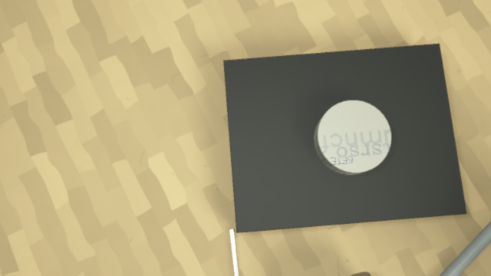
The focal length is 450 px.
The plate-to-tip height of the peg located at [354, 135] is 0.7 in.
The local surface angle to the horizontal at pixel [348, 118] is 0 degrees.
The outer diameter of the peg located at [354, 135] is 1.8 in.
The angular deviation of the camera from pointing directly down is 9 degrees.
